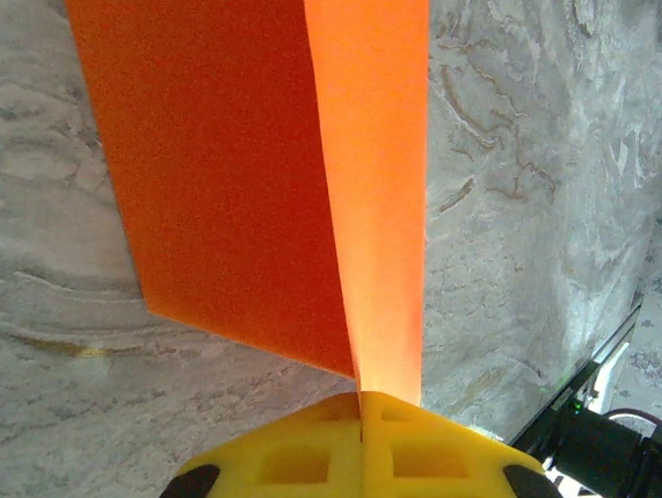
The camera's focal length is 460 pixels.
What's farther from the viewpoint: the point at (253, 314) or the point at (137, 446)? -> point at (137, 446)
Compare the depth of the point at (51, 139) and the point at (482, 213); which is closer to the camera? -> point at (51, 139)
From the camera, how far is the point at (645, 218)? Give it in centimeters. Digits only. -> 46.0
What is the direct line distance between the point at (482, 213) and the point at (588, 16)? Give it in centimeters. Digits only. -> 11.9
